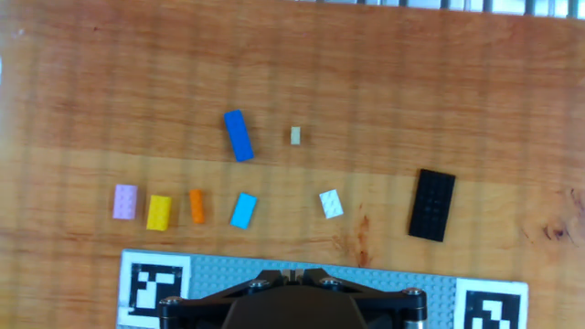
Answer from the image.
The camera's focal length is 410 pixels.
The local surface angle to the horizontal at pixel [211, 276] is 1°.
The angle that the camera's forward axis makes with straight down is 4°.
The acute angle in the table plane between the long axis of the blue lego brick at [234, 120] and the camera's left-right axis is 74°.
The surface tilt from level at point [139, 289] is 2°.
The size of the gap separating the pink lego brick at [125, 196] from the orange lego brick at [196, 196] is 5.3 centimeters.
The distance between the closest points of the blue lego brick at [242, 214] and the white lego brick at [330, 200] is 6.1 centimeters.
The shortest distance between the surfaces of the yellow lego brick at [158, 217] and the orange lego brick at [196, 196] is 1.9 centimeters.
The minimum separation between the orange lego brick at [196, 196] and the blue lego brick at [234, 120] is 4.7 centimeters.
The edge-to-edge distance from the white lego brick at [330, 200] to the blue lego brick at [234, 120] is 7.4 centimeters.
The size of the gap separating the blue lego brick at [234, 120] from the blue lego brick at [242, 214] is 3.0 centimeters.
